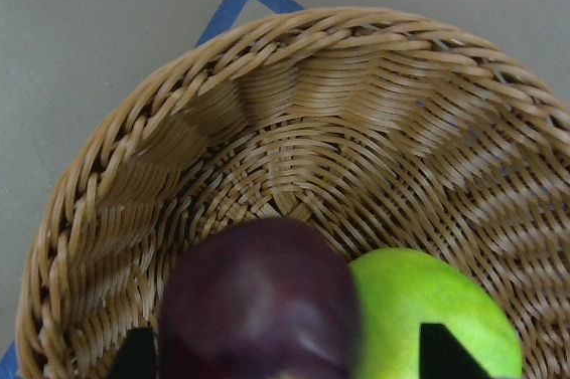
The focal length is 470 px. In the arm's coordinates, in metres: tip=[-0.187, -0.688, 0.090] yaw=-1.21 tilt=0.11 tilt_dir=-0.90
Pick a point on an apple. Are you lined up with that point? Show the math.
Apple: at (410, 289)
Where the gripper would land: (284, 339)
Error right in the image ≈ 0.055 m
Error up in the image ≈ 0.007 m
Image right, in the arm's axes = (cos(yaw), sin(yaw)) = (cos(-1.21), sin(-1.21)) = (0.353, -0.936)
Image up, in the arm's axes = (-sin(yaw), cos(yaw)) = (0.936, 0.353)
Move = error right · image right + error up · image up = 0.055 · (0.353, -0.936) + 0.007 · (0.936, 0.353) = (0.026, -0.049) m
New position = tip + move = (-0.187, -0.688) + (0.026, -0.049) = (-0.161, -0.737) m
Length of the move = √(0.026² + (-0.049)²) = 0.055 m
Lined up (within 0.02 m)? 0.055 ≥ 0.02, so no
